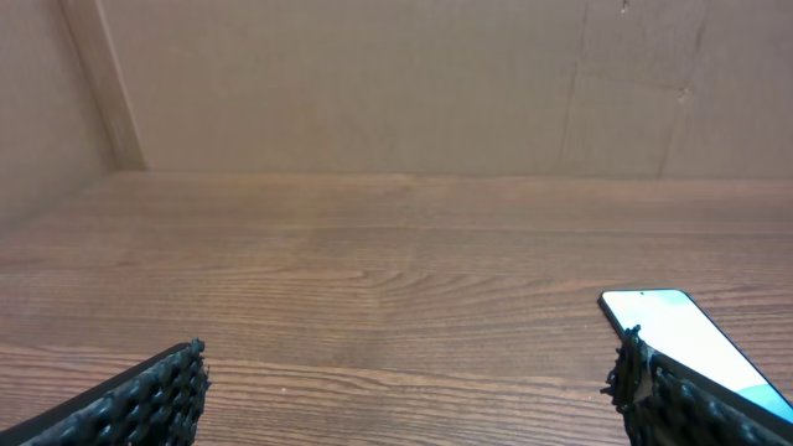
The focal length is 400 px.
Q: The phone: left or right of the hand?
A: right
Q: Range to the phone in mm? Leave out the unit.
A: 310
